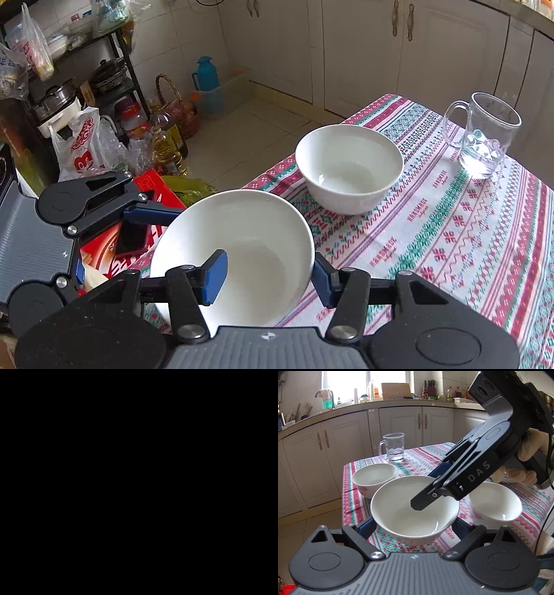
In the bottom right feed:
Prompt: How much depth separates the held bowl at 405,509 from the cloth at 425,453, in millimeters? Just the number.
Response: 346

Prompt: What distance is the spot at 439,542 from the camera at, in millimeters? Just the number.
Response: 193

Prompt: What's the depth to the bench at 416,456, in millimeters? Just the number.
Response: 501

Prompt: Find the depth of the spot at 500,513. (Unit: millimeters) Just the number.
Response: 222

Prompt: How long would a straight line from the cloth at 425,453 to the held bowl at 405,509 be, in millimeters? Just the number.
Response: 391

